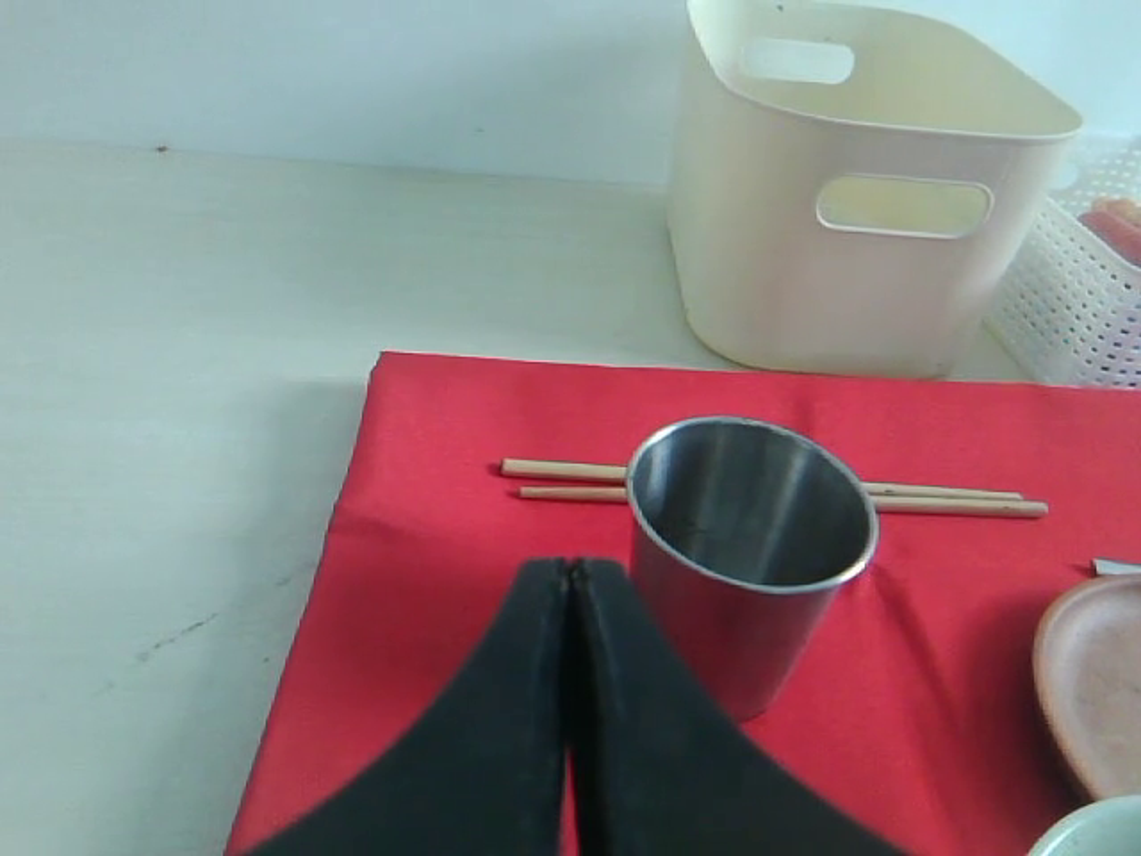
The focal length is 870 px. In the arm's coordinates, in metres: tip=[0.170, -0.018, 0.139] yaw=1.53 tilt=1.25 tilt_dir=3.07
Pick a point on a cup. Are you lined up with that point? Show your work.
Cup: pixel (749, 537)
Where the gripper would land if lowered vertically: below the picture
Offset right in the picture ≈ 0.074 m
Offset up in the picture ≈ 0.137 m
Picture right, in the arm's axes = (cos(yaw), sin(yaw)) = (cos(1.53), sin(1.53)) = (0.041, 0.999)
Picture up, in the arm's axes = (-sin(yaw), cos(yaw)) = (-0.999, 0.041)
Move = offset right × picture right + offset up × picture up = 0.074 × (0.041, 0.999) + 0.137 × (-0.999, 0.041) = (-0.134, 0.080) m
Target = tip + move = (0.170, -0.018) + (-0.134, 0.080) = (0.036, 0.062) m
Distance to move = √((-0.134)² + 0.080²) = 0.156 m
Lined up (within 0.02 m)? 0.156 ≥ 0.02, so no
